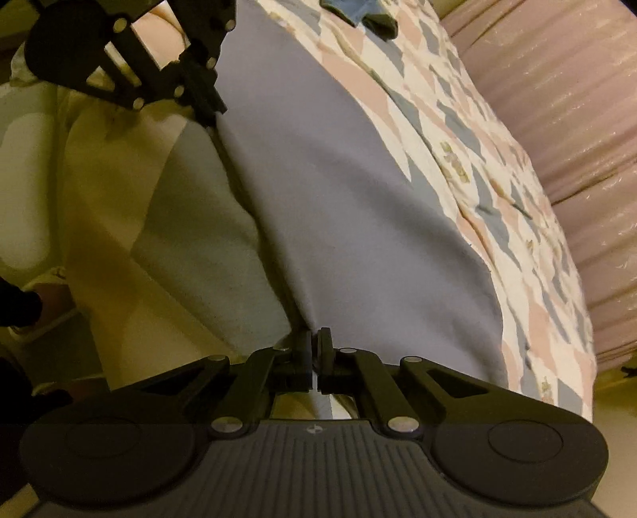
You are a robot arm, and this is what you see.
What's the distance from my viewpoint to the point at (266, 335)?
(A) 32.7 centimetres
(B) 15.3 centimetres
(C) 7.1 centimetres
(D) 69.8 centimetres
(B) 15.3 centimetres
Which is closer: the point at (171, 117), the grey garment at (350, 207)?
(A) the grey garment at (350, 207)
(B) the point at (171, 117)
(B) the point at (171, 117)
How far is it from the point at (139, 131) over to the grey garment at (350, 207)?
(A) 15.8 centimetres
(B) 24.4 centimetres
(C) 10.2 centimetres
(A) 15.8 centimetres
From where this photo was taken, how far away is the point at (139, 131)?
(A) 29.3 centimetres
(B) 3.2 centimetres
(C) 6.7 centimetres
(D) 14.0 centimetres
(D) 14.0 centimetres
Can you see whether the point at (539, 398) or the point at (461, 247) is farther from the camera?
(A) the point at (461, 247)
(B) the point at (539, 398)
(B) the point at (539, 398)
